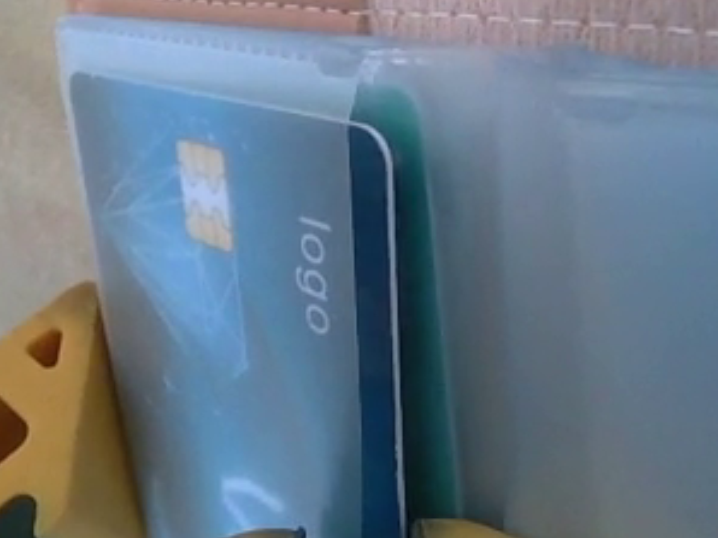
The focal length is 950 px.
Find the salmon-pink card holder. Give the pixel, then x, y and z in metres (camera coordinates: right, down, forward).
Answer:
(625, 10), at (0.020, -0.019, 0.070)

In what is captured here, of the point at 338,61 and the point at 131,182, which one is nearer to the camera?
the point at 338,61

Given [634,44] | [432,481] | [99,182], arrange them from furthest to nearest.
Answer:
[99,182] > [432,481] > [634,44]

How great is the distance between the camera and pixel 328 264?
0.088 meters

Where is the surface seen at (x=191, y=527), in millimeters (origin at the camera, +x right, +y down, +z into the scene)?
(-21, 33, 123)

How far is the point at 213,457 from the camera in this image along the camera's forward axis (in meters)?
0.114

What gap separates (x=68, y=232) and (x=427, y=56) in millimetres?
92

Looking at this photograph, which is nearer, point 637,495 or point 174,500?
point 637,495

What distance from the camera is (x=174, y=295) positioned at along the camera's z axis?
0.110 meters

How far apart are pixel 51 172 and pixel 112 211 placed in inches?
1.58

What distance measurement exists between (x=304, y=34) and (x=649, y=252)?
39 millimetres

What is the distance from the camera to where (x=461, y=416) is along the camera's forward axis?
8.8cm

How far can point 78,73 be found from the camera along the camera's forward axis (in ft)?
0.374

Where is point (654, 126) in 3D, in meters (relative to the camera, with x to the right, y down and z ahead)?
(0.021, -0.010, 0.066)

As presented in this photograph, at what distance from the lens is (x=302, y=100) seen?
8.6 cm

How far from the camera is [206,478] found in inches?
4.57

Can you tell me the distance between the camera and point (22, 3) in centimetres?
14.2

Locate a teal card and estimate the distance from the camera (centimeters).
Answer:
(415,305), 8.5 centimeters

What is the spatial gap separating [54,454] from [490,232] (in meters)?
0.067

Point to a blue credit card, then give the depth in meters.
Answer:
(242, 351), 0.102 meters
